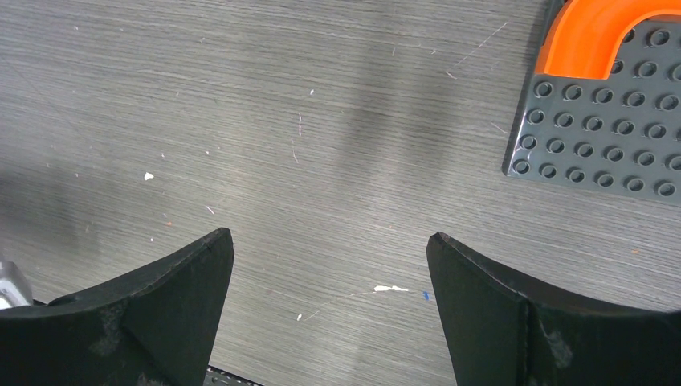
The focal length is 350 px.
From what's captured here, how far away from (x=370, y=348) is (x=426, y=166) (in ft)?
0.56

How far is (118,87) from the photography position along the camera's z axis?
0.953ft

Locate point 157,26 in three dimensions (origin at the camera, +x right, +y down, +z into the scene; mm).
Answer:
(-138, -132, 266)

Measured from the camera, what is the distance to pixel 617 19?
0.576ft

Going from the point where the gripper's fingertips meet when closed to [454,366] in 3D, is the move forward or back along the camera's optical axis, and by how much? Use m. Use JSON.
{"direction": "back", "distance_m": 0.033}

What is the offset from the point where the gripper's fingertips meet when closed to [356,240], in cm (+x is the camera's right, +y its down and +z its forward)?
(1.9, 1.7, 12.9)

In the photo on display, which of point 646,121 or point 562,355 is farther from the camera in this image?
point 646,121

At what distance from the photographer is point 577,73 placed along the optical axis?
18.9cm

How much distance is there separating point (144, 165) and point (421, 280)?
0.846 feet

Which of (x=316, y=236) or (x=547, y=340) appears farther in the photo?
(x=316, y=236)

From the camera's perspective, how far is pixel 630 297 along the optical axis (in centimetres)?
24.0

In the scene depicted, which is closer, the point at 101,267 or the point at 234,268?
the point at 234,268

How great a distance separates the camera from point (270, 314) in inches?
12.68

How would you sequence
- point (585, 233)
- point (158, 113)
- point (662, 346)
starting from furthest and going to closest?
point (158, 113), point (585, 233), point (662, 346)

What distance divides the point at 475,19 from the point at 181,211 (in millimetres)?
275

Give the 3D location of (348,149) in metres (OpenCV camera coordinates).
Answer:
(0.009, -0.035, 0.258)

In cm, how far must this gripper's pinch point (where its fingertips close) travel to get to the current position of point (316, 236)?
13.8

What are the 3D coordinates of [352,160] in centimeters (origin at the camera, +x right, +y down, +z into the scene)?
(1.2, -2.8, 25.9)

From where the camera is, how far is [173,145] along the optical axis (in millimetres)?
294

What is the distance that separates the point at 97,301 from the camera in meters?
0.07

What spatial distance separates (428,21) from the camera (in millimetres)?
220

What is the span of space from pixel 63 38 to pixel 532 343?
384mm

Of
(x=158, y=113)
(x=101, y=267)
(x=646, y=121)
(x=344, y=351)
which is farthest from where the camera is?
(x=101, y=267)

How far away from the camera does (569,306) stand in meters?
0.07

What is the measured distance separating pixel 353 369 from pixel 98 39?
358 mm

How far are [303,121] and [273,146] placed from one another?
0.106 feet

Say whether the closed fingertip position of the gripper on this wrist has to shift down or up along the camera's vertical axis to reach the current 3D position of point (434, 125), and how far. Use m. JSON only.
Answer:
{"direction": "up", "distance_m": 0.067}
